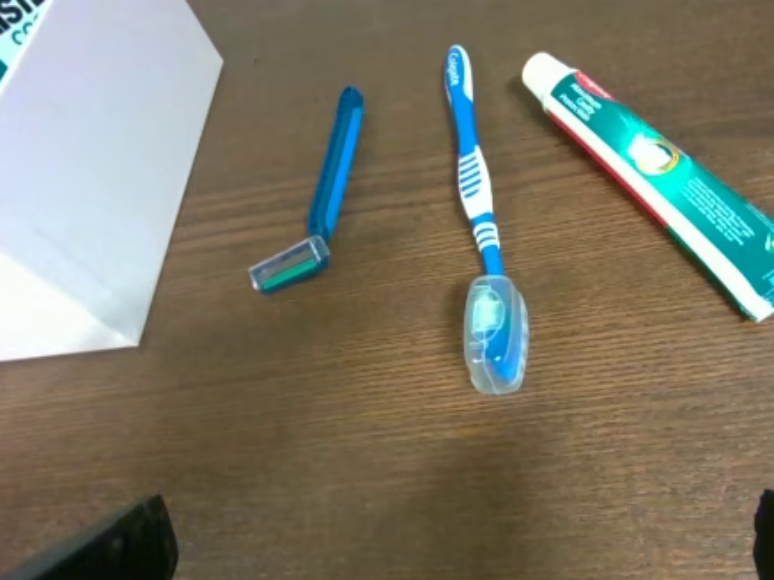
Gripper needs to go left or right to reach the toothpaste tube at (x=764, y=265)?
Answer:
Right
fingertips to the white cap, full move in tool frame pls
In millimeters, please.
Answer:
Right: 39 mm / up: 65 mm / forward: 193 mm
How far forward until the jaws are level with the toothpaste tube at (x=764, y=265)? In millimeters, please.
Answer:
110 mm
Compute the up-down displacement of the toothpaste tube at (x=764, y=265) from the gripper's pointing axis in the gripper's frame. In millimeters, please.
Answer:
Up: 8 mm
